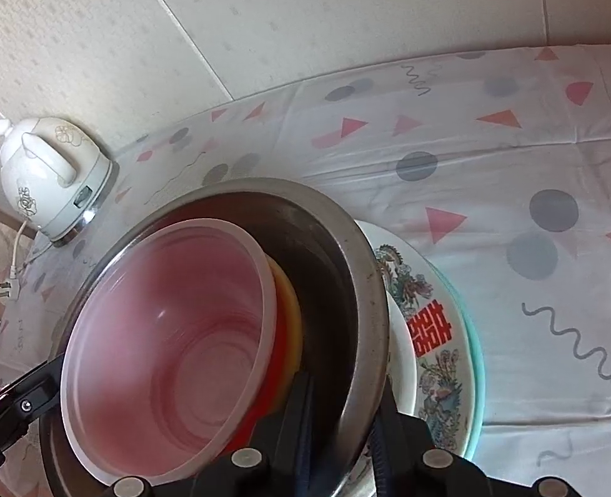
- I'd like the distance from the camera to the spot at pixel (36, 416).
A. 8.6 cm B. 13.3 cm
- B. 13.3 cm
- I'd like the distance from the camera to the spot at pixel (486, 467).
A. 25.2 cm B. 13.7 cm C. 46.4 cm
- B. 13.7 cm
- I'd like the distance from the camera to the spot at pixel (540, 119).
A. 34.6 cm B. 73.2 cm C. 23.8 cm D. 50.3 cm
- C. 23.8 cm
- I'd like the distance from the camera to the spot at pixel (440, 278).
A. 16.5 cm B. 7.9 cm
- A. 16.5 cm
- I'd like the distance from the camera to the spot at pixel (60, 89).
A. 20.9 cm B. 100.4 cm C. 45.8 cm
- C. 45.8 cm
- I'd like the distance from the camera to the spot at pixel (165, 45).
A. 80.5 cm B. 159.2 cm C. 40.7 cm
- C. 40.7 cm
